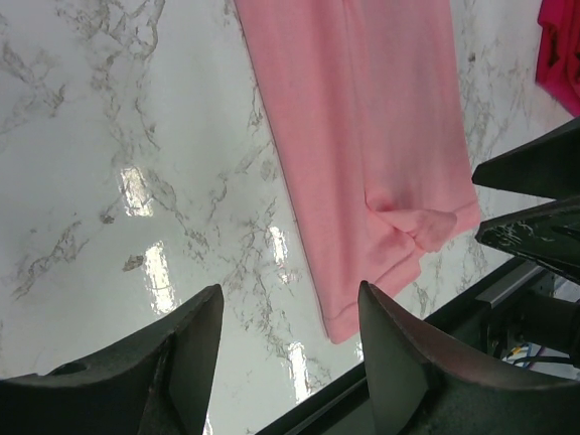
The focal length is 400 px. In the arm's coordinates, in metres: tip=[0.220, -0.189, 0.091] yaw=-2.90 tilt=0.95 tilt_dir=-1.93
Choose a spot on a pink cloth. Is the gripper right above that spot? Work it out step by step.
Pink cloth: at (357, 76)
Going straight down, the gripper lands at: (194, 260)
Error right in the picture ≈ 0.122 m
Error up in the picture ≈ 0.114 m
Picture right, in the arm's axes = (cos(yaw), sin(yaw)) = (cos(-2.90), sin(-2.90)) = (-0.971, -0.239)
Picture up, in the arm's axes = (-sin(yaw), cos(yaw)) = (0.239, -0.971)
Move = error right × picture right + error up × picture up = 0.122 × (-0.971, -0.239) + 0.114 × (0.239, -0.971) = (-0.091, -0.140) m
Goal = tip + move = (0.220, -0.189) + (-0.091, -0.140) = (0.129, -0.329) m
Distance to move = √((-0.091)² + (-0.140)²) = 0.167 m
Lined up (within 0.02 m)? 0.167 ≥ 0.02, so no
